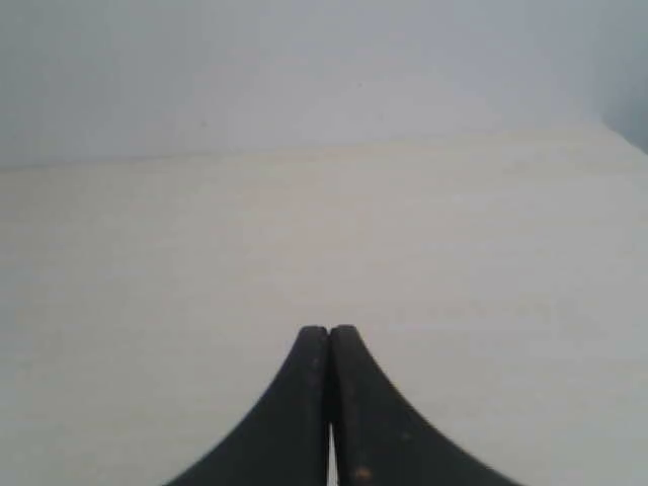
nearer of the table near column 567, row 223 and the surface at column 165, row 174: the table near column 567, row 223
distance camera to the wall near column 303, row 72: 65.3 centimeters
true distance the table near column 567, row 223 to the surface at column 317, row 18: 37.4 centimeters
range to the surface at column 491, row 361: 36.5 centimeters
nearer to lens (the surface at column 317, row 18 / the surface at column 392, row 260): the surface at column 392, row 260
